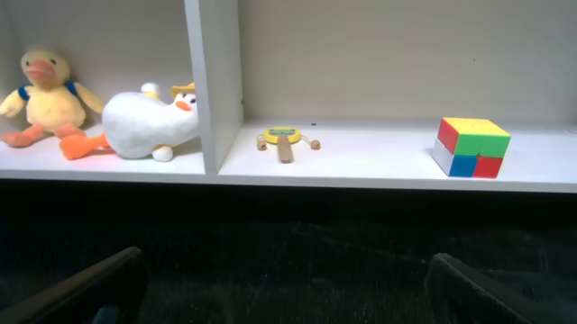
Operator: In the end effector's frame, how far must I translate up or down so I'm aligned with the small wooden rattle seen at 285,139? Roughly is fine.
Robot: 0.08 metres down.
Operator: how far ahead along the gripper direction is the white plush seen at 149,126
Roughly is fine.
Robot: 0.22 metres.
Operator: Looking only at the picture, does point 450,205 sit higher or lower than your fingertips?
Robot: Higher.
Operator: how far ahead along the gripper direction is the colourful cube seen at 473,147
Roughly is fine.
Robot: 0.20 metres.
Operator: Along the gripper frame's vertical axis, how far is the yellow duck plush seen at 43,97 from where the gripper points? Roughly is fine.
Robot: 0.03 metres down.
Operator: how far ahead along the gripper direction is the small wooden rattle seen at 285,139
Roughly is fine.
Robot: 0.28 metres.
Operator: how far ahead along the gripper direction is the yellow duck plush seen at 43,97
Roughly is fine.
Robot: 0.30 metres.
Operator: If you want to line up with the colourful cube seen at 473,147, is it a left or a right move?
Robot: Right.
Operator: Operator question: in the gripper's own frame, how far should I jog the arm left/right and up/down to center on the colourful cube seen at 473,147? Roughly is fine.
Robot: 0.19 metres right, 0.05 metres down.
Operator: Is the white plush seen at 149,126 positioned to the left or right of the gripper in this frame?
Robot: Left.
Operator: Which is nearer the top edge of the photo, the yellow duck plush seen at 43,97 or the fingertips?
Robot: The yellow duck plush seen at 43,97.
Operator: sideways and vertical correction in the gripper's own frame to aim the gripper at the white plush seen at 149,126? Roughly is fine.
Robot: 0.15 metres left, 0.04 metres down.
